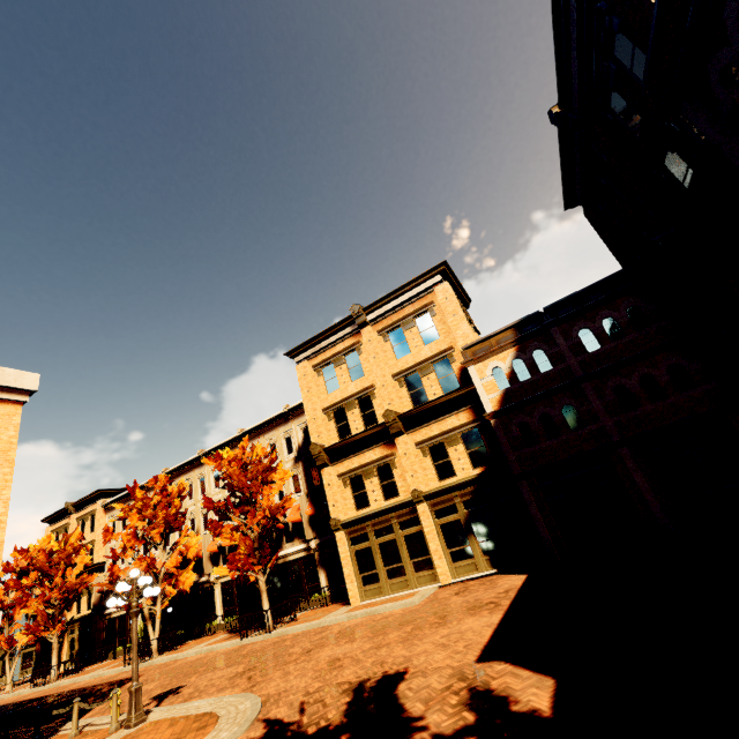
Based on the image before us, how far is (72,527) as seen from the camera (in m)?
39.5

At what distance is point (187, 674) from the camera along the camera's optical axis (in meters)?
14.9

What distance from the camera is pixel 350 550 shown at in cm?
1941

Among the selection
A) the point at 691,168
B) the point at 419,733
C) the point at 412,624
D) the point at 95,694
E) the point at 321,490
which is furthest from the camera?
the point at 321,490

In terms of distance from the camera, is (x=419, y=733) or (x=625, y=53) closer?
(x=419, y=733)

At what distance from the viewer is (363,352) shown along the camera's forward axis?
22.2 meters

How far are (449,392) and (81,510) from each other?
43.4 metres

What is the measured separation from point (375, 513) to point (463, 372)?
27.9 feet

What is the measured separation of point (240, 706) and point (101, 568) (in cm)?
3696

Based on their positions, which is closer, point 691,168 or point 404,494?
point 691,168

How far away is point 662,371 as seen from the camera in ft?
47.1

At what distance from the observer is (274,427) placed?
29.5m

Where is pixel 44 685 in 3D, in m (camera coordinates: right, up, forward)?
(-22.29, -21.66, 25.34)

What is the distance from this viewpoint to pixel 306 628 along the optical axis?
55.2 feet

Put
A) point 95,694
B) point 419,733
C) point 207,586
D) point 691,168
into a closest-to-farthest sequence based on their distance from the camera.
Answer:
point 419,733 < point 691,168 < point 95,694 < point 207,586

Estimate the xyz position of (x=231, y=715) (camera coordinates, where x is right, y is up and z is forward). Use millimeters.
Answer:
(-3142, -7875, 8414)

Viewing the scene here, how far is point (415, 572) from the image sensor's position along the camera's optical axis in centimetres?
1773

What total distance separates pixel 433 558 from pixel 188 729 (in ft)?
36.8

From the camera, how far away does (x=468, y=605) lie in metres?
12.0

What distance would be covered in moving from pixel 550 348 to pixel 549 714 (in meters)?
14.1

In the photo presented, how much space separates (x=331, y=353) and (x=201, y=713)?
1716 centimetres

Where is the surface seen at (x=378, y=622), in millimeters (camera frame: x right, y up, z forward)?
(319, -9341, 13617)
